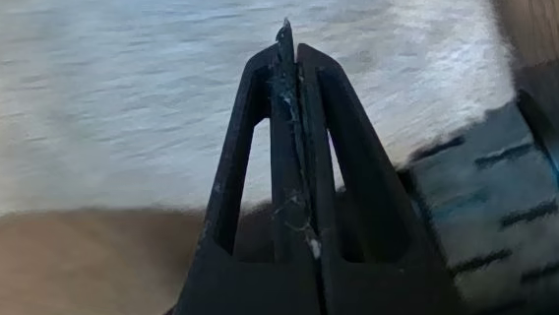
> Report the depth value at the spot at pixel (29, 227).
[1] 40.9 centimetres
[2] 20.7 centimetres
1
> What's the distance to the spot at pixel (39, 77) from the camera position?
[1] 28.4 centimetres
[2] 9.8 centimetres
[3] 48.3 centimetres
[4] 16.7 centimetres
1
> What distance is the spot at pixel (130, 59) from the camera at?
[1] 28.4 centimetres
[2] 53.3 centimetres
1
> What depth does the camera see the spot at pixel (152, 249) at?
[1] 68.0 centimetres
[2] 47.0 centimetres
2
